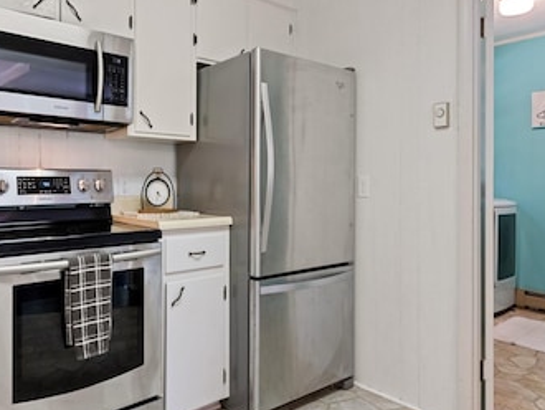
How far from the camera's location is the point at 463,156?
2324 mm

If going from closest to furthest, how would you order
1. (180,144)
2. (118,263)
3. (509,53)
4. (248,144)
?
(118,263), (248,144), (180,144), (509,53)

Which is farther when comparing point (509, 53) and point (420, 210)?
point (509, 53)

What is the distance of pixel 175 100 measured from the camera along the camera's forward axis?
2.41m

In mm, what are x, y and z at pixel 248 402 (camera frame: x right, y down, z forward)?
(-134, 978, 2292)

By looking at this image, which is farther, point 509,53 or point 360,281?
point 509,53

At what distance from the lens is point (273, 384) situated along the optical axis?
2.34 meters

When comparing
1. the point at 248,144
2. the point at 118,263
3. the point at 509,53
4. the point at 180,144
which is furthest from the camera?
the point at 509,53

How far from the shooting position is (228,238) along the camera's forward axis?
7.67 feet

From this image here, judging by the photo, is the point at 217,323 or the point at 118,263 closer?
the point at 118,263

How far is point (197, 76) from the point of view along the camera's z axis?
8.32 ft

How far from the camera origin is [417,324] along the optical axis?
2.55 meters

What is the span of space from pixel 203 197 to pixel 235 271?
1.52 feet

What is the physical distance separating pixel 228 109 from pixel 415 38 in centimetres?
106

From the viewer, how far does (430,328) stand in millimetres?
2497

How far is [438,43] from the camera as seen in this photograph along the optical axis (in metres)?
2.40

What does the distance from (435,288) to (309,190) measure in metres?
0.81

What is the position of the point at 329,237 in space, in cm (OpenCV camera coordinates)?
(30, 17, 259)

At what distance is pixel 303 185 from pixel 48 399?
1.52 meters

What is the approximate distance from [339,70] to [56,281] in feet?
6.05

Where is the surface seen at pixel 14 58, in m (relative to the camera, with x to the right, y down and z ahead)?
(-1.10, -0.62, 1.78)

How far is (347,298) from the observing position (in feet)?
8.92

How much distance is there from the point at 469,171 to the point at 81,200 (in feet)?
6.27
